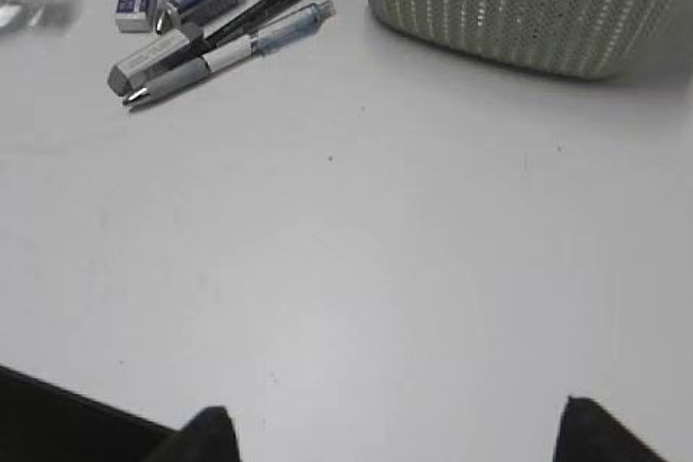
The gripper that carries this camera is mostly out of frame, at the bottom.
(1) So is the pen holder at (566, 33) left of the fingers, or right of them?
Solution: right
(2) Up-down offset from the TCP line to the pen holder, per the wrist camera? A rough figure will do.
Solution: 50 mm up
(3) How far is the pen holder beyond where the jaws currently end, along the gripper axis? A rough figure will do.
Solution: 330 mm
